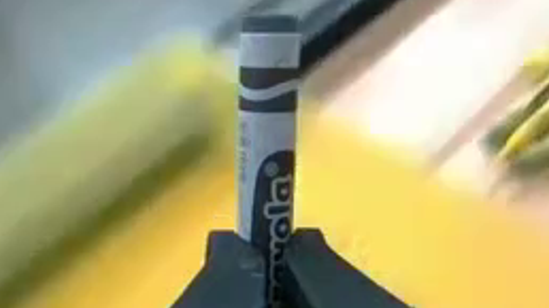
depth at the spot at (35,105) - 2.1 meters
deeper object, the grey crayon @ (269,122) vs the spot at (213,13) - the spot at (213,13)
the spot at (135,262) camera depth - 0.3 meters
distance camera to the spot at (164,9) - 2.3 meters
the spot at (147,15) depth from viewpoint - 2.3 meters
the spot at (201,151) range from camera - 0.3 meters
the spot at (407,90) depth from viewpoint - 0.3 meters
